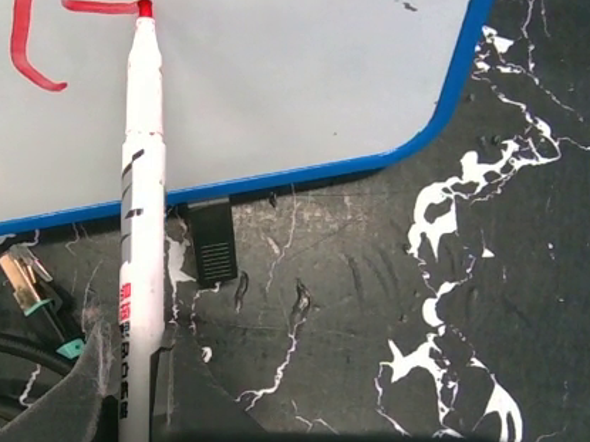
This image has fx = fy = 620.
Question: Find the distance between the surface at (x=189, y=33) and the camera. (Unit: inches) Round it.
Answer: Somewhere near 6 in.

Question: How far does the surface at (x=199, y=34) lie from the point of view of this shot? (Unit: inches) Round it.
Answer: It's roughly 6 in from the lens.

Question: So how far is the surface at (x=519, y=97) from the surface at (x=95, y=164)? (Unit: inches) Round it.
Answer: 6 in or so.

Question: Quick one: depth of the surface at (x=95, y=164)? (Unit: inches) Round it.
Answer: The depth is 7 in.

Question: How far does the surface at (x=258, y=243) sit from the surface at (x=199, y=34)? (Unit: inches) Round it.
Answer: Roughly 3 in in a straight line.

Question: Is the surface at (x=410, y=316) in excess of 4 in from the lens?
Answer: yes

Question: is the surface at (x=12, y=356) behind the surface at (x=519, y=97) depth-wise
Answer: no

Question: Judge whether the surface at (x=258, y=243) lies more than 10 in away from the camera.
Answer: no

